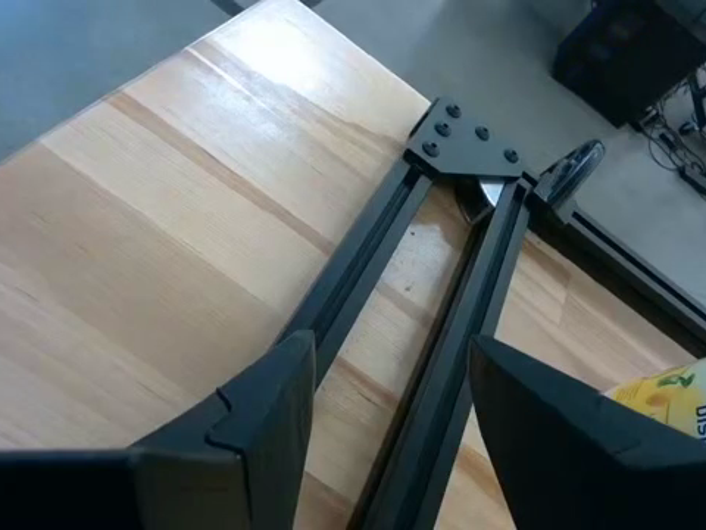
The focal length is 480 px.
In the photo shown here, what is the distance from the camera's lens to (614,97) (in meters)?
1.998

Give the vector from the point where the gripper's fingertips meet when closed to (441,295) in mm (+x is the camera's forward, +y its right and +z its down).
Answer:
(145, 38, -4)

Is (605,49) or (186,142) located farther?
(605,49)

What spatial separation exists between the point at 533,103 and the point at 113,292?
190.7cm

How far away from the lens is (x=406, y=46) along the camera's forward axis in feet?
5.533

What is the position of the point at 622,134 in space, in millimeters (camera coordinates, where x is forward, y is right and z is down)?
(1950, 1105, -533)

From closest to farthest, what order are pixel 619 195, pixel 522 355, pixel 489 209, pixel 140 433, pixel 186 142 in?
1. pixel 522 355
2. pixel 140 433
3. pixel 186 142
4. pixel 489 209
5. pixel 619 195

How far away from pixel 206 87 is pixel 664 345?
335 millimetres

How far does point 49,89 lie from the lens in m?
1.005

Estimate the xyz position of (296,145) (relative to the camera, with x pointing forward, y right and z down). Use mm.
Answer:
(254, -30, -64)

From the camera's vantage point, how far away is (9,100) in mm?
956

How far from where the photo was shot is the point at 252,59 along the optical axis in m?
0.271

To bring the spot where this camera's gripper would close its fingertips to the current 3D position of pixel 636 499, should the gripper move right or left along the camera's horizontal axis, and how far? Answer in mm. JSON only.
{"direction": "right", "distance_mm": 23}

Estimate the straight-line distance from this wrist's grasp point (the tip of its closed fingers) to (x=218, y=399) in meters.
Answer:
0.048

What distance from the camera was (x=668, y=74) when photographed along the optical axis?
190.3 cm

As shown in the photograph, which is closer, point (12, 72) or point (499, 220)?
point (499, 220)

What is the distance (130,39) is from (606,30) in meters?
1.808

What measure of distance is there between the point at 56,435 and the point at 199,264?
0.081m

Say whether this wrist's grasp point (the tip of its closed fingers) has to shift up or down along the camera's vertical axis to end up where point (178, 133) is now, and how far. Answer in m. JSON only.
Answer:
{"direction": "up", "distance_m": 0.084}

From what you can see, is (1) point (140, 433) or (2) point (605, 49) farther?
(2) point (605, 49)

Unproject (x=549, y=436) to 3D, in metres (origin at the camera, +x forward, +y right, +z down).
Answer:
(0.071, 0.030, 0.026)

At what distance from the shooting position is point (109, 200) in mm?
201

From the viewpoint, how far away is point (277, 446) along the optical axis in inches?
2.82

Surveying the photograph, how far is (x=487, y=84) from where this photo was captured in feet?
5.775

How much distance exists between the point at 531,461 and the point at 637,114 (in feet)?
7.592

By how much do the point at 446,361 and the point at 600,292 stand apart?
163 mm

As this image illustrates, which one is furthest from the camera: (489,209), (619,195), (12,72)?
(619,195)
